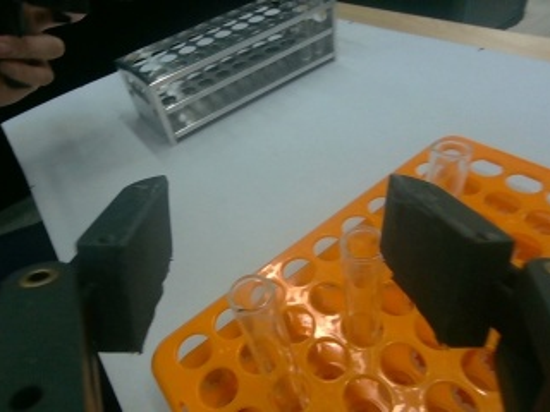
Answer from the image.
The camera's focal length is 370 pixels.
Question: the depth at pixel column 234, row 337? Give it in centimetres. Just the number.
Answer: 18.5

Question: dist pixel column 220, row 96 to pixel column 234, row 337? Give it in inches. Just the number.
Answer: 11.6

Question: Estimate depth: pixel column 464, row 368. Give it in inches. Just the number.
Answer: 6.3

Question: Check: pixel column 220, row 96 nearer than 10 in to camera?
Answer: no

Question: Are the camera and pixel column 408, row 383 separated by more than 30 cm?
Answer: no

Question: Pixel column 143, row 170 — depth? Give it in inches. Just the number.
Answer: 14.7

